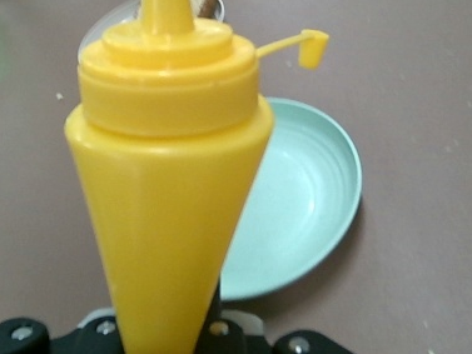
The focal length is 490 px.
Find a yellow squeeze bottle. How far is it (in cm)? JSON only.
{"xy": [169, 128], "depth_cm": 8.7}
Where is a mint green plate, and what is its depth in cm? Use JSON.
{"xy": [302, 203], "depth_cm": 38.9}
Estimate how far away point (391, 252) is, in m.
0.34
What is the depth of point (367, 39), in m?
0.52
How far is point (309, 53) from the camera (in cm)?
51.7
